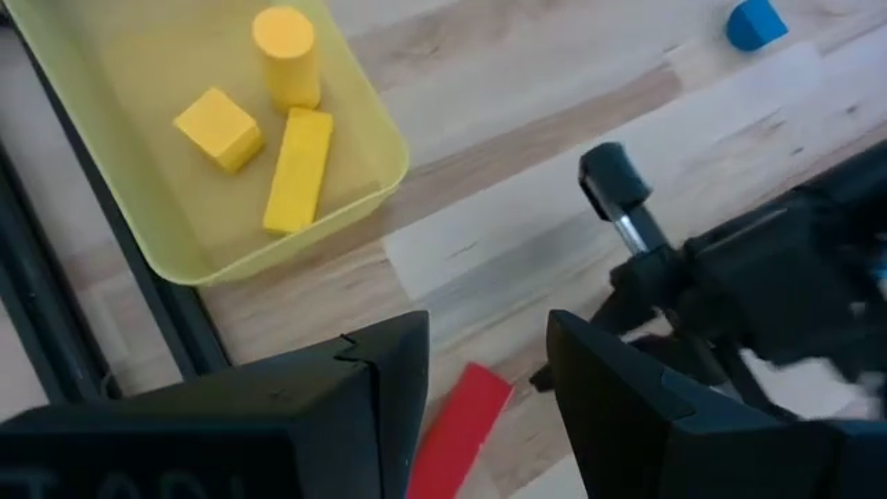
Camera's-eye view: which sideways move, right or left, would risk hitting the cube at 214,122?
left
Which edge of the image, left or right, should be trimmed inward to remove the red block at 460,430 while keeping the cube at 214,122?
right
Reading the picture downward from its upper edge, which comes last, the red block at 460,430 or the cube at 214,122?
the red block
